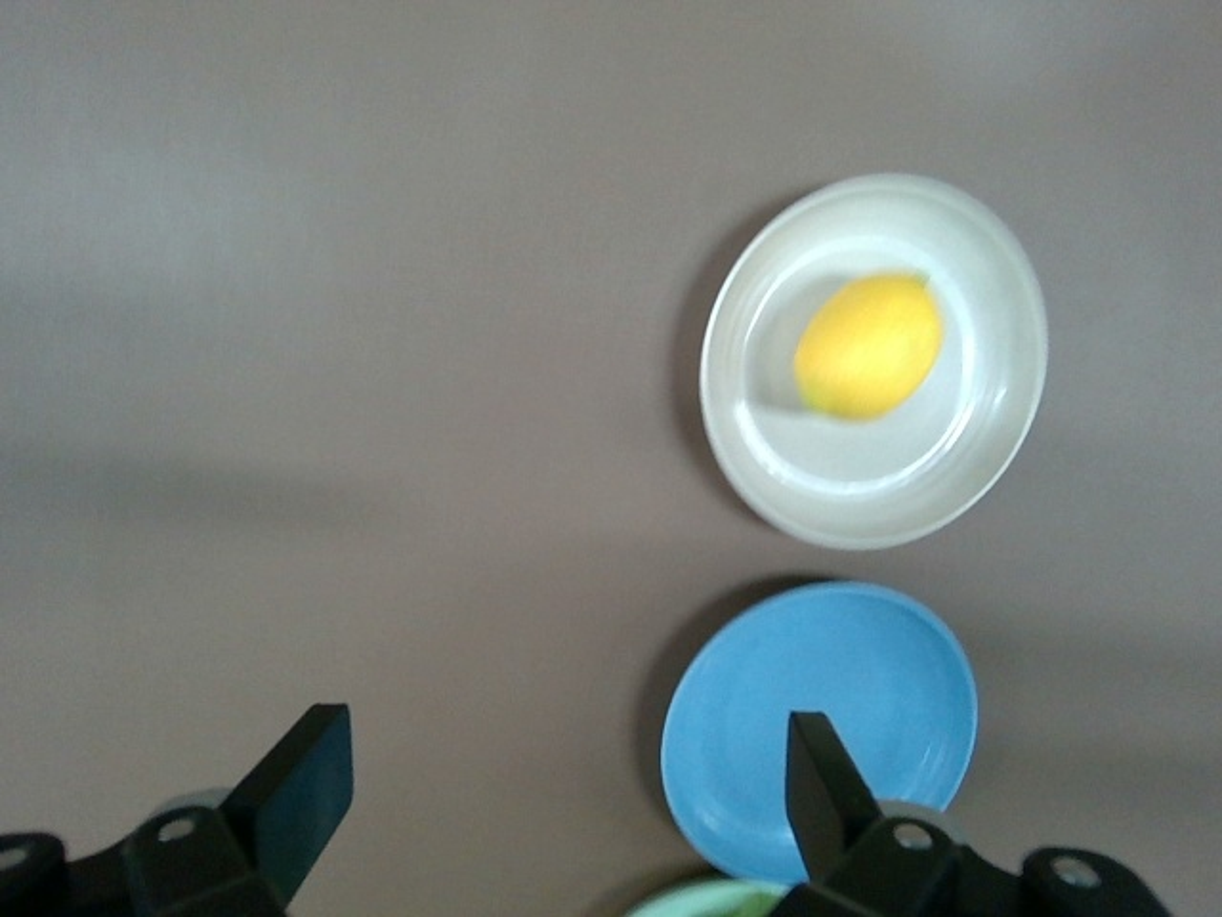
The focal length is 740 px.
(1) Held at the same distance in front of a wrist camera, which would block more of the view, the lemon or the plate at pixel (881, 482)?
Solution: the plate
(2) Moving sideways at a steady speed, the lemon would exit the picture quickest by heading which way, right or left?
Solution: right
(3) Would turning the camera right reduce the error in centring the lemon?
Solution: yes
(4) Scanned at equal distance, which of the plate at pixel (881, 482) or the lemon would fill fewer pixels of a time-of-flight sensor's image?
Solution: the lemon
